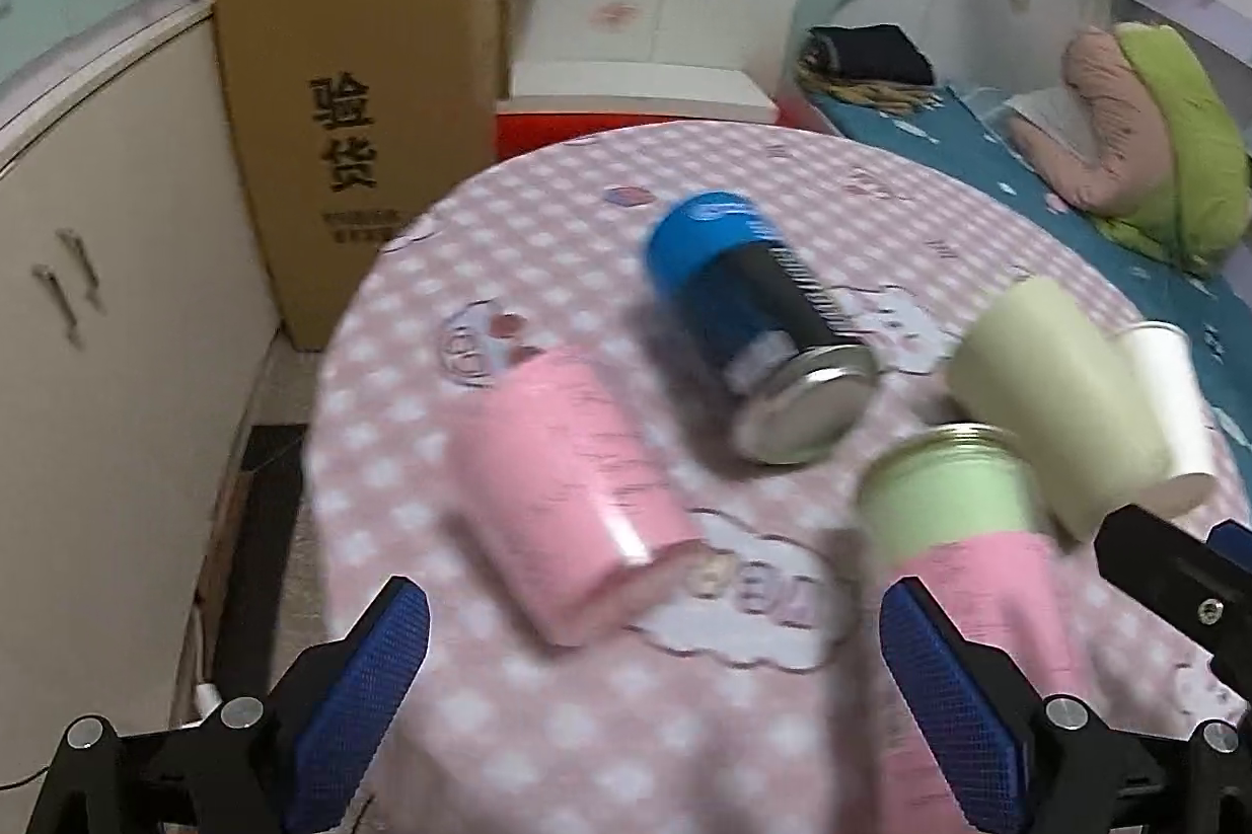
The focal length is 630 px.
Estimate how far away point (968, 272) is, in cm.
37.8
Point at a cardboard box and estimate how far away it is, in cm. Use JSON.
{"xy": [357, 47], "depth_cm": 75.4}
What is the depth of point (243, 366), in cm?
98.5
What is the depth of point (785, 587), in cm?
21.4
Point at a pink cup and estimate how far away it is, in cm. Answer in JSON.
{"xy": [565, 495], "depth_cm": 16.3}
